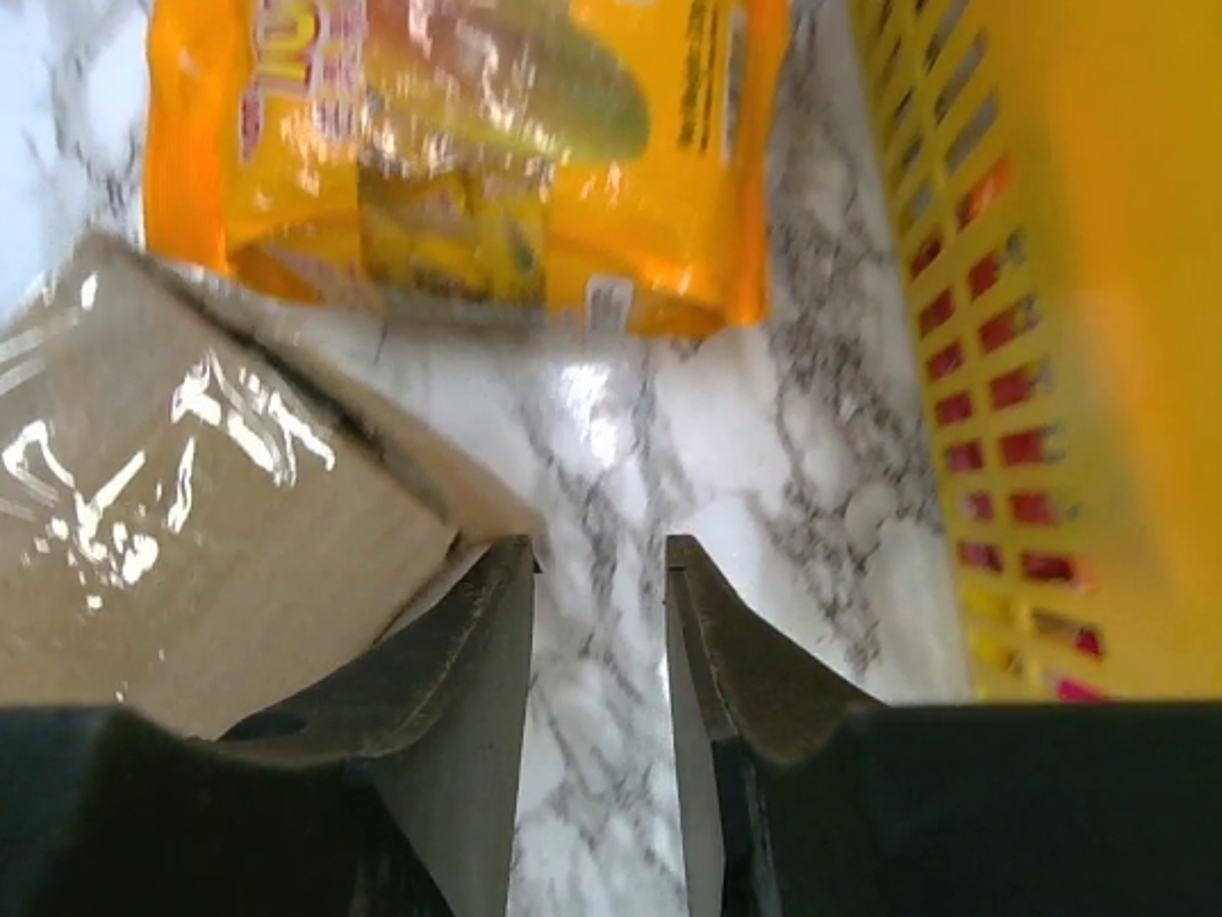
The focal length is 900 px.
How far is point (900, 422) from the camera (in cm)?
30.5
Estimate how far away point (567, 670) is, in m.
0.291
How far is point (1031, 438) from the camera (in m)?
0.212
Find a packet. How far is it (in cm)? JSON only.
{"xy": [479, 105], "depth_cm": 22.8}
